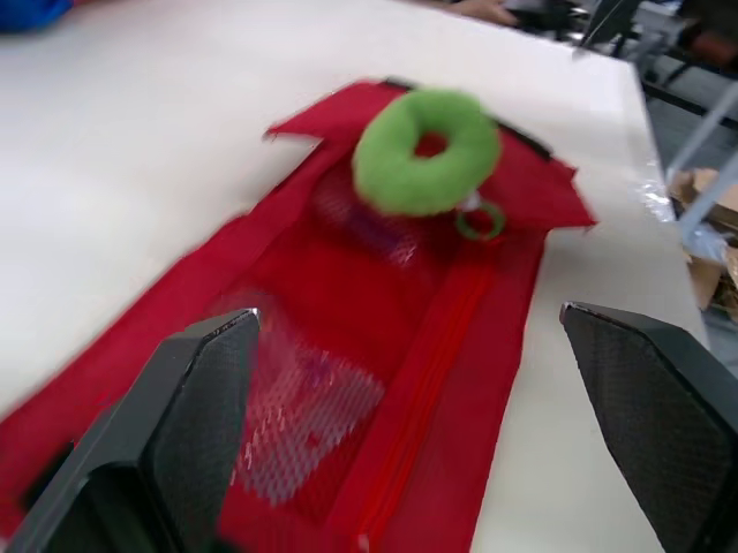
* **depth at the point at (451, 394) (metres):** 0.208
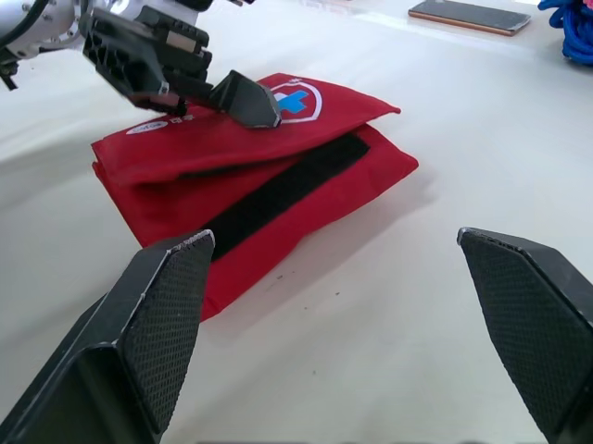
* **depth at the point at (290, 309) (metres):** 0.207
